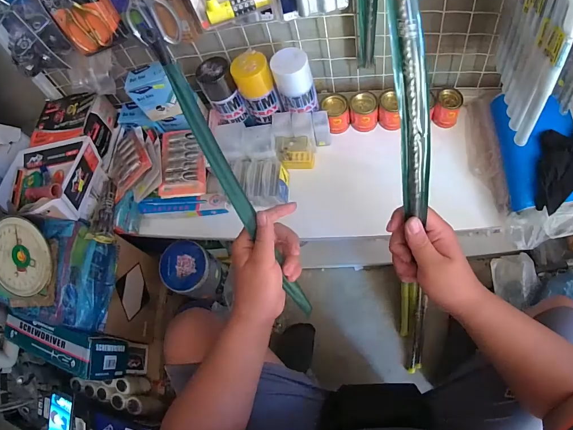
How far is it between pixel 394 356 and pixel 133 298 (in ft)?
2.154

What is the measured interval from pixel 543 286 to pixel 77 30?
1075mm

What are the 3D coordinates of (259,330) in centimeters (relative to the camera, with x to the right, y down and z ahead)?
(-3.4, 14.1, 41.0)

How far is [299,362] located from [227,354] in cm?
52.4

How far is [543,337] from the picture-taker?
30.3 centimetres

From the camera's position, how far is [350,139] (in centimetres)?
68.5

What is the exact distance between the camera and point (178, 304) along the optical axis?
83.0 cm

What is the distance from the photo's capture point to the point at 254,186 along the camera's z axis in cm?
63.3

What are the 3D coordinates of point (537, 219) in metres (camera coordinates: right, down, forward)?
(0.457, 0.026, 0.521)

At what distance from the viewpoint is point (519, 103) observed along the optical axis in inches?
16.32

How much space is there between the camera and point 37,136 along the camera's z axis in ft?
2.120

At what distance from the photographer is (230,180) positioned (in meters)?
0.389

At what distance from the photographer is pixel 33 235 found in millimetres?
509

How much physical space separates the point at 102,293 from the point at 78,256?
0.283ft

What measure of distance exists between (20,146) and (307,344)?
0.863 meters

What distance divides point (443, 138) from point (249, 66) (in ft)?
1.335

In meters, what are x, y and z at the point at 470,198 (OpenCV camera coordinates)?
(0.349, -0.022, 0.600)

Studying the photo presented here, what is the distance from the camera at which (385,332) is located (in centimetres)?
86.4
